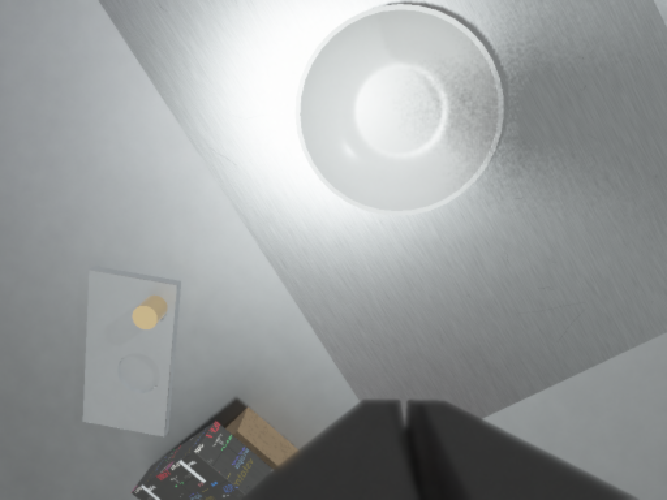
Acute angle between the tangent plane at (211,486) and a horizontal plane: 28°
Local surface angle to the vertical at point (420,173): 53°
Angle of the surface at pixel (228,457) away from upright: 28°
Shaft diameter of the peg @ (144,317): 1.8 cm
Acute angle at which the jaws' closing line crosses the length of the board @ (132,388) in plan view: 83°
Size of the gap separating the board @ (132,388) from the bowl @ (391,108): 13.3 cm
